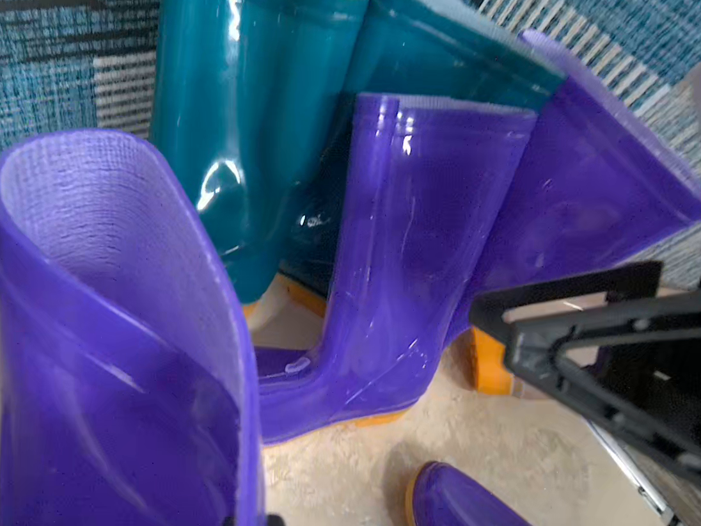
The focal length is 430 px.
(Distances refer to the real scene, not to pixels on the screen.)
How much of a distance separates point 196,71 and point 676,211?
0.32m

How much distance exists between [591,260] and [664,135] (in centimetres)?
25.0

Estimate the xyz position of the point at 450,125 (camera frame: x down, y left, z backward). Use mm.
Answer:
(-85, -61, -313)

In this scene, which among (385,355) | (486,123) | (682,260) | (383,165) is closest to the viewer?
(383,165)

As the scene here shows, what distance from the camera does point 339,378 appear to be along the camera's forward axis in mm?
342

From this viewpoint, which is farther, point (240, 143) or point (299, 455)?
point (299, 455)

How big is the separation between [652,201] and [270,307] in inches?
12.15

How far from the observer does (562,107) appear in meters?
0.34

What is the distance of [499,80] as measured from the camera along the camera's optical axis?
0.34 meters

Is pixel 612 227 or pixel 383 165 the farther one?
pixel 612 227

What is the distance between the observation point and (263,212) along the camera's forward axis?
357mm

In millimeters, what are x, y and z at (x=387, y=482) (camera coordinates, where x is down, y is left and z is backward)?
(193, -31, -407)

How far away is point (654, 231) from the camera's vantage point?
1.069 feet

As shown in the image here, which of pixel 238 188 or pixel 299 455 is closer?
pixel 238 188

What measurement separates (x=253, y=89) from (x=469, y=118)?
149 mm

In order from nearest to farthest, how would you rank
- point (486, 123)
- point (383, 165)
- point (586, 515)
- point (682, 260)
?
point (383, 165), point (486, 123), point (586, 515), point (682, 260)

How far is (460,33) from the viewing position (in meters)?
0.32

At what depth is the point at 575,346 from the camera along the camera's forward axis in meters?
0.14

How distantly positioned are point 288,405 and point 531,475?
0.30 metres

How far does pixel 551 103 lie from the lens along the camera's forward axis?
13.71 inches

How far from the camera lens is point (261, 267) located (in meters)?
0.38

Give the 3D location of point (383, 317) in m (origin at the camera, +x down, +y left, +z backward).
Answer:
(0.040, -0.021, -0.346)

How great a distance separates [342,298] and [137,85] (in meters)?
0.32
